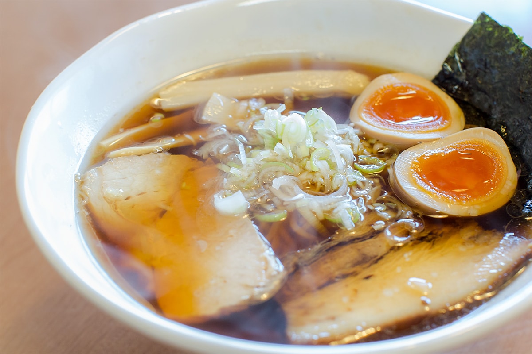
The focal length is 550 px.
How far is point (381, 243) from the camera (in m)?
0.205
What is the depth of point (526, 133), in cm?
23.4
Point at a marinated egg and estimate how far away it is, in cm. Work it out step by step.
Pixel: (455, 175)
Edge pixels: (390, 182), (514, 167)
Span in the image = √((514 − 390)² + (182 − 167)²) = 125 px
Real span ≈ 5.0 cm
Distance from the camera = focal length × real span ÷ span in the image = 550 × 5.0 ÷ 125 = 22.0 cm
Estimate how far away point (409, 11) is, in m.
0.273
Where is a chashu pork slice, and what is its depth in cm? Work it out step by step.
Pixel: (181, 234)
Edge pixels: (100, 165), (263, 301)
Span in the image = √((263 − 100)² + (301 − 165)²) = 212 px
Real span ≈ 8.0 cm
Distance from the camera = focal length × real span ÷ span in the image = 550 × 8.0 ÷ 212 = 20.8 cm
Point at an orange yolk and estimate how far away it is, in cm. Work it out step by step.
Pixel: (406, 108)
Edge pixels: (362, 105), (449, 113)
Span in the image = √((449 − 362)² + (113 − 105)²) = 87 px
Real span ≈ 4.0 cm
Distance from the camera = focal length × real span ÷ span in the image = 550 × 4.0 ÷ 87 = 25.3 cm
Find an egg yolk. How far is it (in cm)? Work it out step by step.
Pixel: (459, 171)
Edge pixels: (412, 172), (503, 169)
Span in the image = √((503 − 412)² + (172 − 169)²) = 91 px
Real span ≈ 3.6 cm
Distance from the camera = focal length × real span ÷ span in the image = 550 × 3.6 ÷ 91 = 21.8 cm
